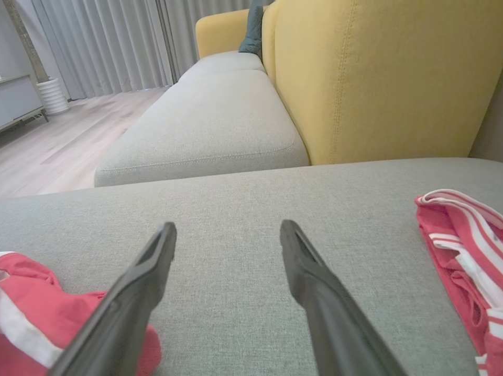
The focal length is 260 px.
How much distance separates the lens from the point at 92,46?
3303mm

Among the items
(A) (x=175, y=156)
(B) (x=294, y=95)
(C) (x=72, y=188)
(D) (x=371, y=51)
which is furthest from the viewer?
(C) (x=72, y=188)

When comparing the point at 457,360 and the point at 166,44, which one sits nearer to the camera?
the point at 457,360

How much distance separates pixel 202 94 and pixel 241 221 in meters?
0.88

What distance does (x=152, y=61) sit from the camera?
3.42m

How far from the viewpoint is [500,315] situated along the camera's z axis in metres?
0.17

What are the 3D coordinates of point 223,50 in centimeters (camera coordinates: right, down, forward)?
(-27.8, -133.7, 258.3)

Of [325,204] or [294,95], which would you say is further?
[294,95]

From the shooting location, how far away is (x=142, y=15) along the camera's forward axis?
3172 mm

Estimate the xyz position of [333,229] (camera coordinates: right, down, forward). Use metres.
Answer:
(0.092, 0.048, 0.300)

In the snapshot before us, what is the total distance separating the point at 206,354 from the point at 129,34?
4.02 meters

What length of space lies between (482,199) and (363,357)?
0.38m

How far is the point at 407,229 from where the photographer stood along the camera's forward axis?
294 millimetres

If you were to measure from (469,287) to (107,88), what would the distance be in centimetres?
429.5

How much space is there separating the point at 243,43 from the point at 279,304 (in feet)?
8.13

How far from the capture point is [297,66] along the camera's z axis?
30.74 inches

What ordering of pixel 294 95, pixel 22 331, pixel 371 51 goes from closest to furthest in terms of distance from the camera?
1. pixel 22 331
2. pixel 371 51
3. pixel 294 95

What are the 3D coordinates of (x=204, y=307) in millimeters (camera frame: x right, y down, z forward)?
(-43, 109, 223)

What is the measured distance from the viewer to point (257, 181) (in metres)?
0.42

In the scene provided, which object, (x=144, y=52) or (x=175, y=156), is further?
(x=144, y=52)

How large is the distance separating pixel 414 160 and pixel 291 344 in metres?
0.40

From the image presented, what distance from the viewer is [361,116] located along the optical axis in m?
0.52

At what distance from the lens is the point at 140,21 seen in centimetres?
320.1
